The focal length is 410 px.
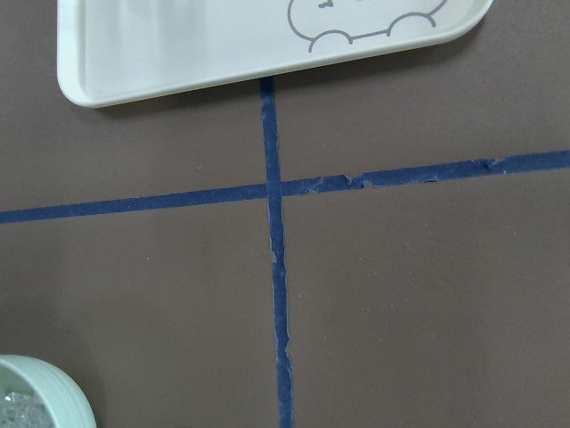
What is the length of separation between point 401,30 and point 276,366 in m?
0.23

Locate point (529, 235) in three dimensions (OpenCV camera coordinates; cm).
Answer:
(13.5, 1.3, 22.9)

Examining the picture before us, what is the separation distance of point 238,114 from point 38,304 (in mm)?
220

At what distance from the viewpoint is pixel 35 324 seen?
32.7 cm

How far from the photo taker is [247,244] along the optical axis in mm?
278

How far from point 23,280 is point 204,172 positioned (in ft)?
0.59

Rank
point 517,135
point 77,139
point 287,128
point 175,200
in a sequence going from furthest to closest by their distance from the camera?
point 77,139 → point 175,200 → point 287,128 → point 517,135

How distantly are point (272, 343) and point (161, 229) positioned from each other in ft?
0.37

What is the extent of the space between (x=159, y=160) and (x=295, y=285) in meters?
0.14

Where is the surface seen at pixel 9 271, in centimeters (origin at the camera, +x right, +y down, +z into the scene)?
(-22.8, 4.8, 33.8)

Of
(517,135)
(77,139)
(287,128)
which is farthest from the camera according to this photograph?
(77,139)

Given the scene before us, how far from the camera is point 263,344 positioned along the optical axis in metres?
0.27

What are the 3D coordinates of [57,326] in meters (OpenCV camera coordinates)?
(-0.178, 0.089, 0.320)

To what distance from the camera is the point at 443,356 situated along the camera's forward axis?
238mm

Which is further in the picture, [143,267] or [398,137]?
[143,267]

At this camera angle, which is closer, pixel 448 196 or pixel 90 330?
pixel 448 196

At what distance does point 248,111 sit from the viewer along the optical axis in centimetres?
28.4

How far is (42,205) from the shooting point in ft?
1.09

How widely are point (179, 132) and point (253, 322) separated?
14.4 cm

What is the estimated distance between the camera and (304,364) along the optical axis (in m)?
0.26

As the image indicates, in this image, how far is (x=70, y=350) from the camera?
31.5 centimetres

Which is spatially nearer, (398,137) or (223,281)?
(398,137)

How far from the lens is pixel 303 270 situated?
0.870 feet
